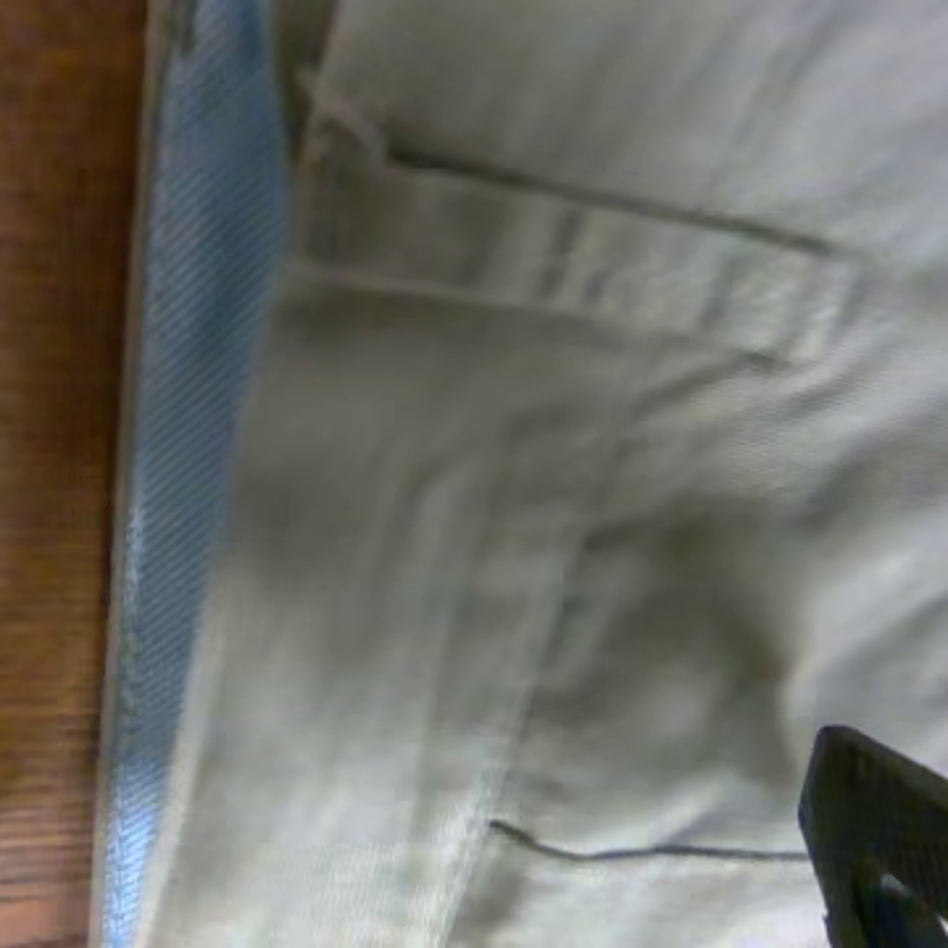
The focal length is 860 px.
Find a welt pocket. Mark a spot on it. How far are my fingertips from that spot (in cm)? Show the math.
Where the fingertips would meet: at (390, 779), depth ~ 9.5 cm
Welt pocket: at (414, 225), depth ~ 9.1 cm
Ahead = object depth - fingertip depth = 9.1 - 9.5 = -0.4 cm
Right of the fingertips ~ 0.3 cm
Down from the fingertips ~ -6.1 cm
Straight-line distance = sqrt(ahead**2 + right**2 + down**2) = sqrt((-0.4)**2 + 0.3**2 + (-6.1)**2) = 6.1 cm
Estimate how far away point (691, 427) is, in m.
0.11
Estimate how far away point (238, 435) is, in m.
0.09
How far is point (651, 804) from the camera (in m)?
0.12
